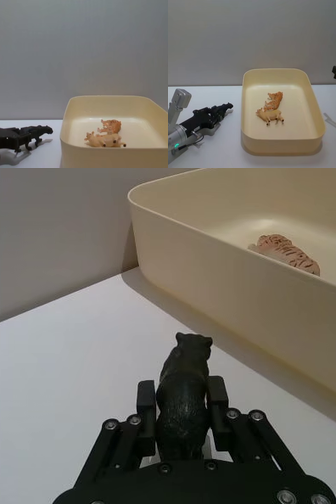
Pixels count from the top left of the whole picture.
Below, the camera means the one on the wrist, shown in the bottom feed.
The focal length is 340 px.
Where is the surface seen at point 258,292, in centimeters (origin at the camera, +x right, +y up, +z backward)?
(5.7, 2.8, -21.1)

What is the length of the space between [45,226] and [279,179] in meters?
0.292

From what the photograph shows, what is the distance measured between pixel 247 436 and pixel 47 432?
0.115 metres

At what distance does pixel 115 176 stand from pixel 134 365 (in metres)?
0.167

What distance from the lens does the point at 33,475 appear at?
6.87 inches

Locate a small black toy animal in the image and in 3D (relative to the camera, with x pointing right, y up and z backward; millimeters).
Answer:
[182,395], at (7, -28, -159)

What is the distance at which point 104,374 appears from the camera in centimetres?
23.1

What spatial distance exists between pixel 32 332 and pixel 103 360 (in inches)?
2.54

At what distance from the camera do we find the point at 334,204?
37.0 centimetres

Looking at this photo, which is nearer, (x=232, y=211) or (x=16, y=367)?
(x=16, y=367)

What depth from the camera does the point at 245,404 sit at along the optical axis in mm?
214

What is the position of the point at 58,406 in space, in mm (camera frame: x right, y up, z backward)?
(-68, -43, -209)

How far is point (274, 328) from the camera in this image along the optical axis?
0.716ft

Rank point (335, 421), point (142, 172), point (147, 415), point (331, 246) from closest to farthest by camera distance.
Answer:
point (147, 415), point (335, 421), point (142, 172), point (331, 246)

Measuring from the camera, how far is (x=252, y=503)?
0.107 meters

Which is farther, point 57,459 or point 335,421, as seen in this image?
point 335,421

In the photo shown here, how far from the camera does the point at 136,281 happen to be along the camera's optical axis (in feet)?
1.077

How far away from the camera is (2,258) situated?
0.806 ft
